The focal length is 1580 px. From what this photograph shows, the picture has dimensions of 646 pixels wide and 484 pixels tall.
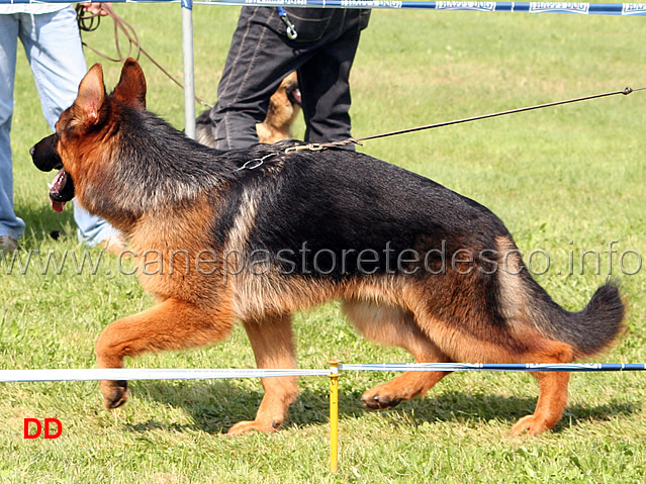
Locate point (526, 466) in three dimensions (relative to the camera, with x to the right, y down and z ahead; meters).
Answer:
(0.83, 0.91, 6.41)

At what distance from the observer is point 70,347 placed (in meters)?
9.05

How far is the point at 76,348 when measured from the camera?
9.05 meters

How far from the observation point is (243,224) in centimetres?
712

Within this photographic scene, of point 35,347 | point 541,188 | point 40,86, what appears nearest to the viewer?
point 35,347

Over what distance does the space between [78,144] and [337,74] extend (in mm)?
3787

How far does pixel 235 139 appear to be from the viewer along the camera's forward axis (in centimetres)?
1023

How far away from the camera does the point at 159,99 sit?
25.6 metres

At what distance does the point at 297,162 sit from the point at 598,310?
1706 millimetres

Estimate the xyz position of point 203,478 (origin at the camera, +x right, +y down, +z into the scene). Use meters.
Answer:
(-0.48, 0.96, 6.40)

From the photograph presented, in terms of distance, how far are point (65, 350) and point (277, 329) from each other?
1513mm

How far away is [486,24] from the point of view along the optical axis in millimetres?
39658

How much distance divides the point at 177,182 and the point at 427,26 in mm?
31663

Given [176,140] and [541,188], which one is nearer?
[176,140]

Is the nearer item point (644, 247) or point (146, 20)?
point (644, 247)

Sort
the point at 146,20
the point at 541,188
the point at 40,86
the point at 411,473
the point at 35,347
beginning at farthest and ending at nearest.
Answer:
the point at 146,20, the point at 541,188, the point at 40,86, the point at 35,347, the point at 411,473

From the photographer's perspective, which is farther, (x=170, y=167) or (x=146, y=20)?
(x=146, y=20)

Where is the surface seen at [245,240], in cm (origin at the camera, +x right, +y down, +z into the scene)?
(-35, 0, 711)

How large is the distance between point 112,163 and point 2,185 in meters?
5.14

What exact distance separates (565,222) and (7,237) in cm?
529

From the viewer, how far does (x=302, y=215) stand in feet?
23.1

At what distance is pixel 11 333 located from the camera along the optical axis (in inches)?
363

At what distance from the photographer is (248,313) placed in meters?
7.31
